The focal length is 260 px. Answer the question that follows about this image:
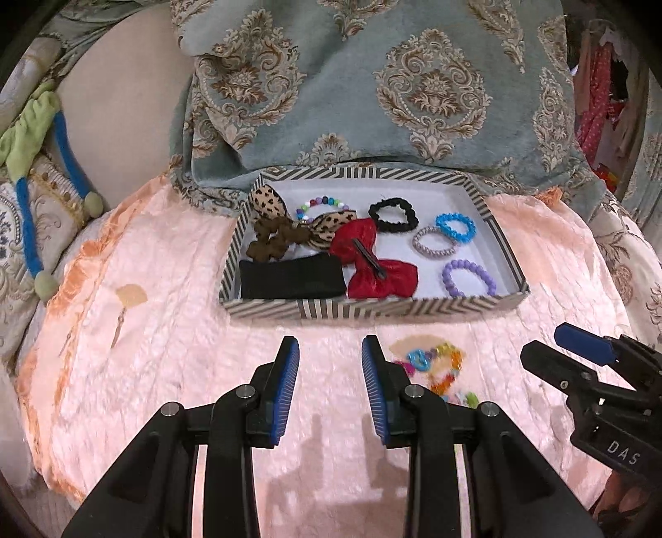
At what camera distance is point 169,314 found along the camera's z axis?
0.820 ft

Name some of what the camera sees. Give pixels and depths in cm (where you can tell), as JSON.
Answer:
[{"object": "brown scrunchie", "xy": [271, 242], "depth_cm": 27.1}, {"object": "leopard bow", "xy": [267, 202], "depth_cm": 30.2}, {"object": "black band", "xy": [292, 277]}, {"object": "blue bracelet", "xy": [455, 226]}, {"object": "purple bracelet", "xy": [469, 277]}, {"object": "lilac coil tie", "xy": [434, 246]}]

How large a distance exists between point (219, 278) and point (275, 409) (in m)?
0.232

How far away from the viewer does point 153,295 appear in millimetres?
274

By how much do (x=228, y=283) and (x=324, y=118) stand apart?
0.984 ft

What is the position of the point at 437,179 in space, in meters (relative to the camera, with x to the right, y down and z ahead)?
(0.169, -0.156, 0.357)

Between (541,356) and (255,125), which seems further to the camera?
(255,125)

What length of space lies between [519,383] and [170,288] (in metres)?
0.413

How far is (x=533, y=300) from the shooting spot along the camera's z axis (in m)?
0.247

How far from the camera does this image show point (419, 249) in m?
0.297

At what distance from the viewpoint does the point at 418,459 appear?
50 mm

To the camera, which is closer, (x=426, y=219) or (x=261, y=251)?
(x=261, y=251)

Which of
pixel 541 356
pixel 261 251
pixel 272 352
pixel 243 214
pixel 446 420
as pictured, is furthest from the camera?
pixel 243 214

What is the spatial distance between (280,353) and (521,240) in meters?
0.391

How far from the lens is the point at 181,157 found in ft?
1.173

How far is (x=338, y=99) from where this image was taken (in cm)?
33.4

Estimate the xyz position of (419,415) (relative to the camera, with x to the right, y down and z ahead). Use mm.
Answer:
(27, 43, 67)

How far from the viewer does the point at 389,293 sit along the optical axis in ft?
0.834
